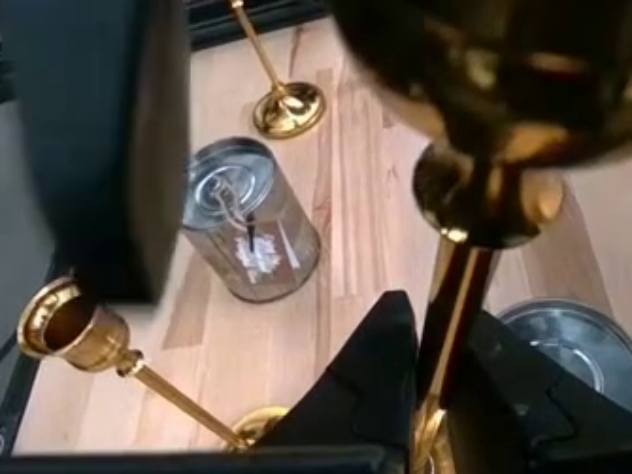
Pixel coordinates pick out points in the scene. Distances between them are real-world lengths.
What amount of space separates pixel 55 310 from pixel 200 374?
0.206 meters

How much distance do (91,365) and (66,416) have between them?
0.792 feet

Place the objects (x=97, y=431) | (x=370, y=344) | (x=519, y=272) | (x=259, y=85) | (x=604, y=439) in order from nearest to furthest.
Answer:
(x=604, y=439)
(x=370, y=344)
(x=519, y=272)
(x=97, y=431)
(x=259, y=85)

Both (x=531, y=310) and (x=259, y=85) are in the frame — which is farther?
(x=259, y=85)

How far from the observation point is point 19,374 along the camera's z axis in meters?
0.474

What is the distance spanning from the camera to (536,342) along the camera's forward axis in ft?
0.872

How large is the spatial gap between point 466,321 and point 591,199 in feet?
1.185

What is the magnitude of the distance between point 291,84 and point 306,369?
0.280 metres

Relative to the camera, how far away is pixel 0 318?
5.932 ft

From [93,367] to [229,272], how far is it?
0.179 m

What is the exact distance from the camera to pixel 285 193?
0.398 meters

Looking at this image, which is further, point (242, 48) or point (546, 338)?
point (242, 48)

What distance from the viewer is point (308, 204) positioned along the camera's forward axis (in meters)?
0.482

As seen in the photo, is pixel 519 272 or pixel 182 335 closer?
pixel 519 272

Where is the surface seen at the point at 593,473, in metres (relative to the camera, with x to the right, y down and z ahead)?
(0.021, 0.018, 0.046)

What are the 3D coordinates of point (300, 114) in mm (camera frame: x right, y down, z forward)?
(-12, -108, 538)

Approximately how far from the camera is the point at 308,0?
0.614m

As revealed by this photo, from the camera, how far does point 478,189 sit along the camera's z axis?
0.215 feet

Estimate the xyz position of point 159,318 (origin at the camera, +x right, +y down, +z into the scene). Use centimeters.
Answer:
(-11.4, 5.9, 46.6)

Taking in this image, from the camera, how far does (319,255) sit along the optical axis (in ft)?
1.475

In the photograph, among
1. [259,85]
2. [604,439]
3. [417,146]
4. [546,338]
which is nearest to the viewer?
[604,439]

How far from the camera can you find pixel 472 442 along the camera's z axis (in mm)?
77

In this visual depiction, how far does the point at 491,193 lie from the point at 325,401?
29 mm
